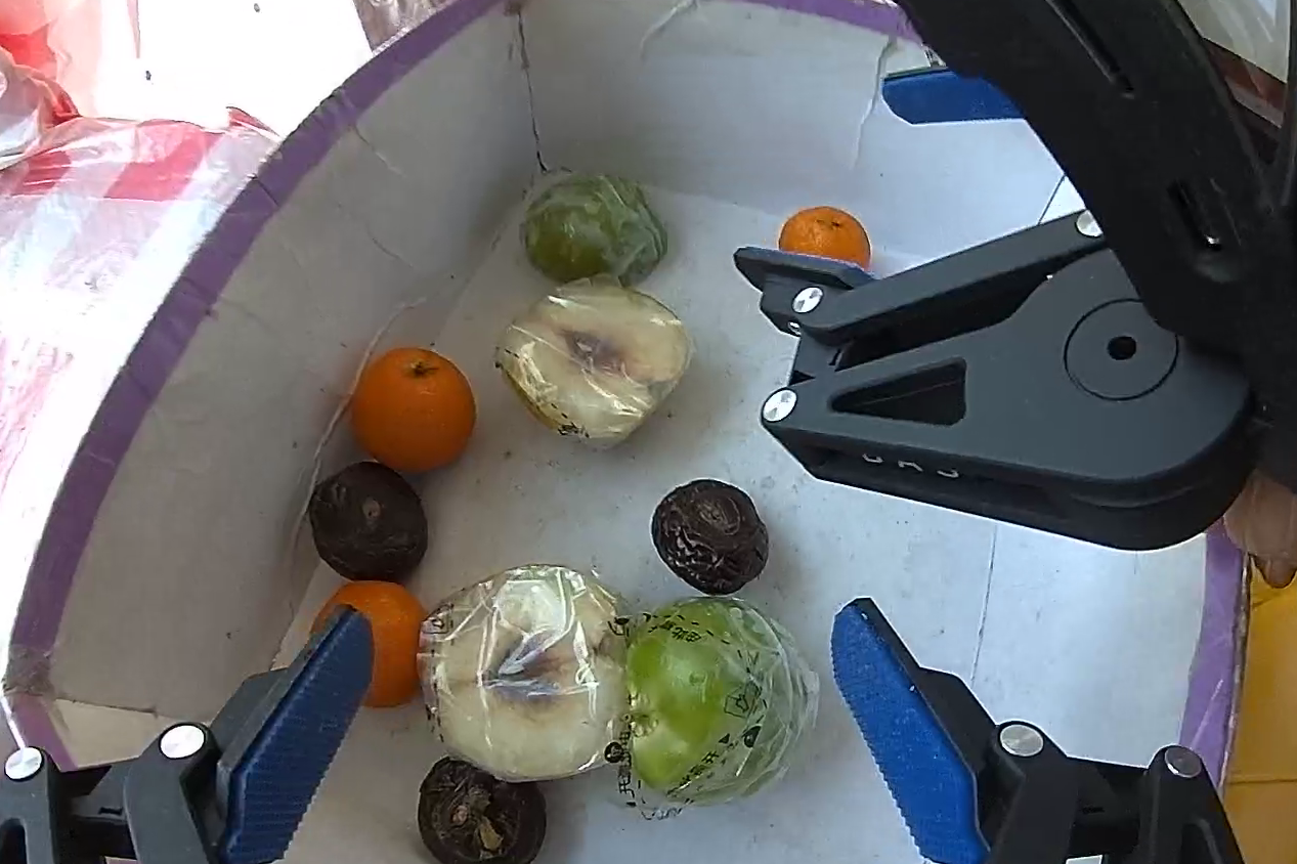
what's the real distance the dark round fruit at pixel (706, 523) to the dark wrinkled fruit at pixel (365, 514)
(A) 6.5 inches
(B) 2.9 inches
(C) 4.3 inches
C
Is the dark wrinkled fruit at pixel (365, 514) or is the green fruit at pixel (588, 223) the farther one from the camera?
(A) the green fruit
(B) the dark wrinkled fruit
A
check: width of the dark round fruit at pixel (706, 523) < 0.64 inches?
(A) Yes
(B) No
B
